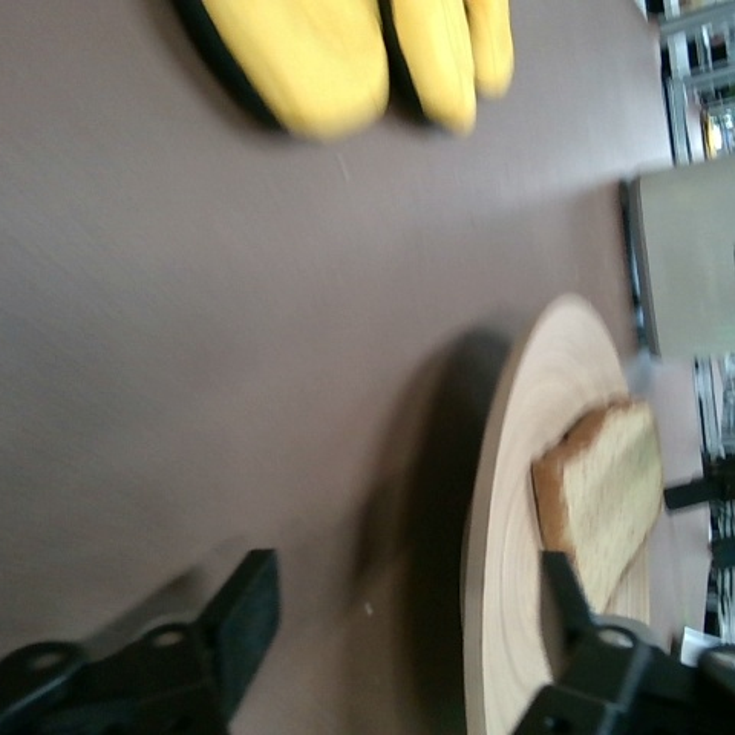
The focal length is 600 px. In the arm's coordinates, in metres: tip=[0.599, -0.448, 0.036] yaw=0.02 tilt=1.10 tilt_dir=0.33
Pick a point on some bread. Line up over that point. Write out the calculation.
Bread: at (596, 481)
Where the gripper would land: (299, 588)
Gap right in the image ≈ 0.211 m
Gap up in the image ≈ 0.031 m
Image right, in the arm's axes = (cos(yaw), sin(yaw)) = (cos(0.02), sin(0.02)) = (1.000, 0.020)
Image up, in the arm's axes = (-sin(yaw), cos(yaw)) = (-0.020, 1.000)
Move = gap right · image right + gap up · image up = 0.211 · (1.000, 0.020) + 0.031 · (-0.020, 1.000) = (0.210, 0.035) m
New position = tip + move = (0.599, -0.448) + (0.210, 0.035) = (0.809, -0.413) m
Length of the move = √(0.210² + 0.035²) = 0.213 m
Lined up already (within 0.02 m)? 0.213 ≥ 0.02, so no
